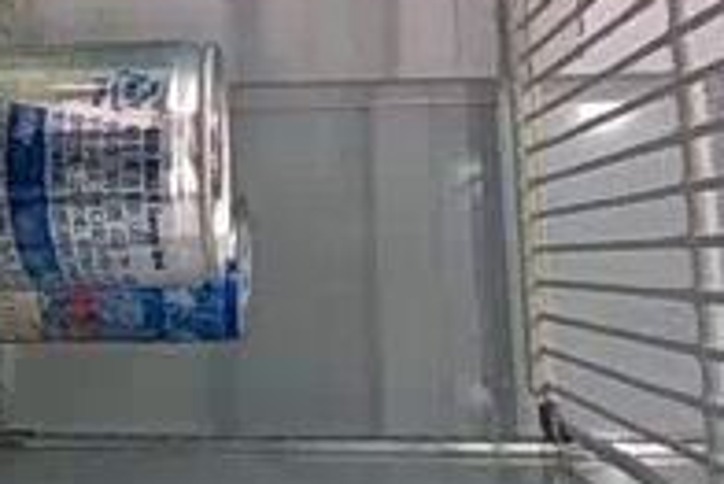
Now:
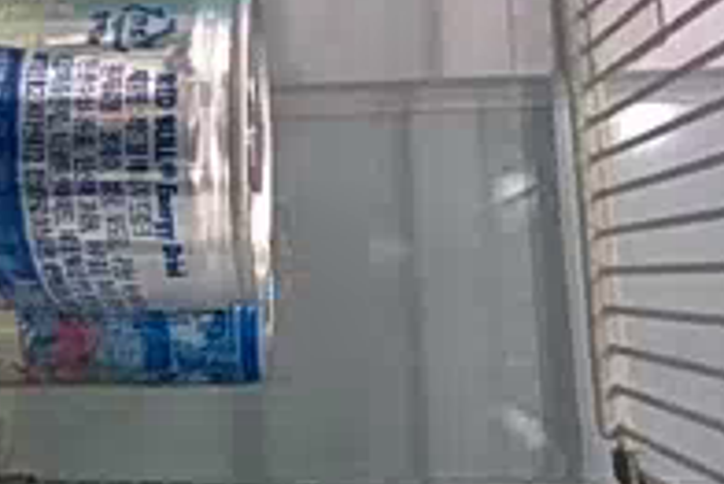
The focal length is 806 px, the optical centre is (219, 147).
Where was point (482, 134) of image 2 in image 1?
[432, 129]
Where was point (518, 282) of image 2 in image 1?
[463, 259]
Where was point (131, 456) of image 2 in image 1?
[119, 413]
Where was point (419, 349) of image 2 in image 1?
[375, 317]
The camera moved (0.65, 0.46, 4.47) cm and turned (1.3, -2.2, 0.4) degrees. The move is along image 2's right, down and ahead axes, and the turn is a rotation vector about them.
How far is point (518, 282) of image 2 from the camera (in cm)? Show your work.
Match in image 1: (463, 259)
Lens distortion: small
Without the rotation = (463, 259) rotated by (-1.3, 2.2, -0.4) degrees = (499, 277)
Shift in x = 499 - 518 = -19 px
Pixels from centre = 499 - 219 = 280 px
Depth = (focal length * move right - pixels from centre * move ahead) / shift = (806 * 0.65 - 280 * 4.47) / (-19) = (523.9 - 1251.6) / (-19) = -727.7 / (-19) = 38.3 cm
